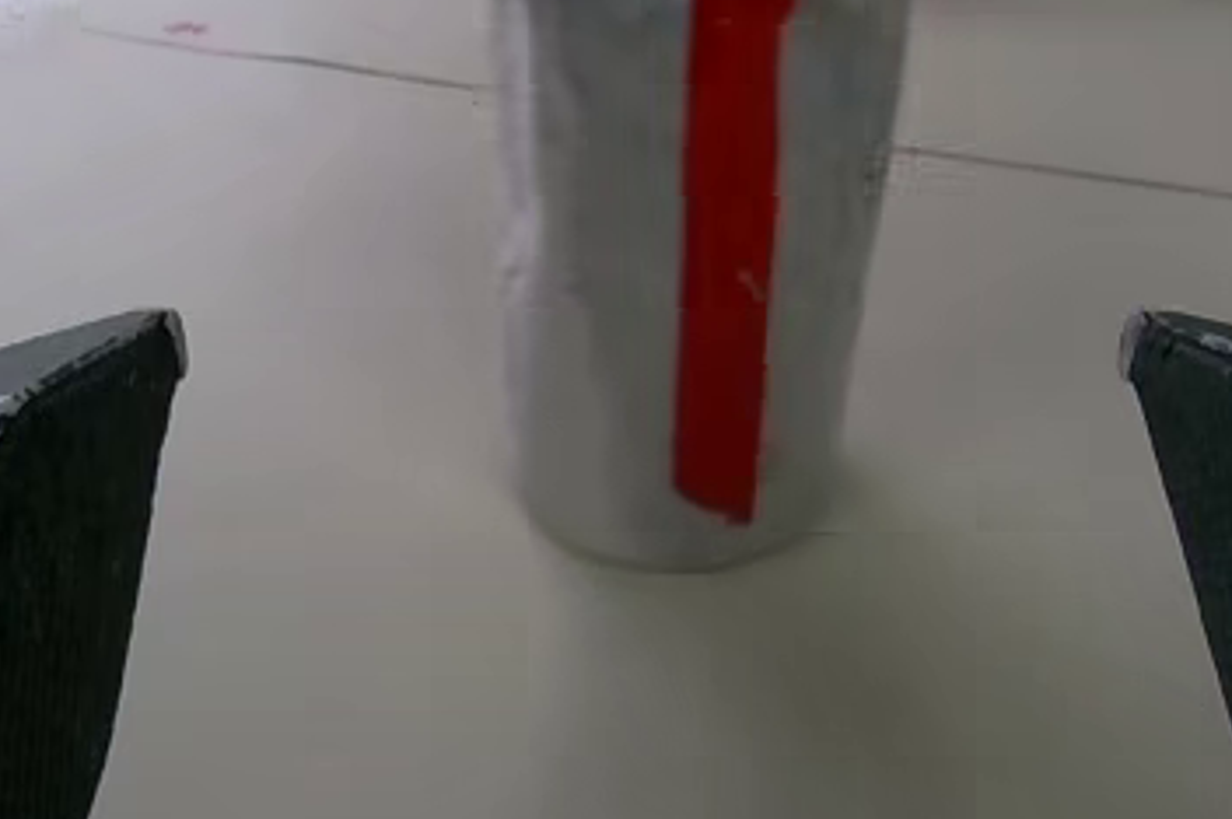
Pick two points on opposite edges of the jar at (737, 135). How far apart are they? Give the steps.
True size ≈ 4.7 cm
Edges: (503, 127), (888, 141)
Apparent size = √((888 - 503)² + (141 - 127)²) = 385 px
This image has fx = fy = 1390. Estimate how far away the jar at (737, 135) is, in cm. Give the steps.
Distance from the camera = focal length · true size / apparent size = 1390 · 4.7 / 385 = 17.0 cm
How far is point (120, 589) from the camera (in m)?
0.09
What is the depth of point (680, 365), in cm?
17.6
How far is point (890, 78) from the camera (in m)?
0.17
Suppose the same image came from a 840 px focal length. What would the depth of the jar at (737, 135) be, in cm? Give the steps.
Distance from the camera = focal length · true size / apparent size = 840 · 4.7 / 385 = 10.3 cm
